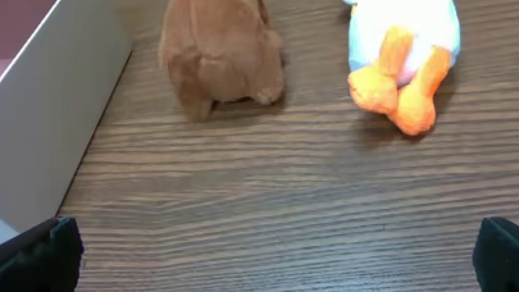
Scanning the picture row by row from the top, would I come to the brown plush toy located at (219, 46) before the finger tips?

Yes.

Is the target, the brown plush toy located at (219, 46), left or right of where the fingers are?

To grasp the brown plush toy located at (219, 46), the jaws have to slide left.

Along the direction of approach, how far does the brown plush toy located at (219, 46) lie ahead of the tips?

In the gripper's forward direction, the gap from the tips to the brown plush toy located at (219, 46) measures 184 mm.

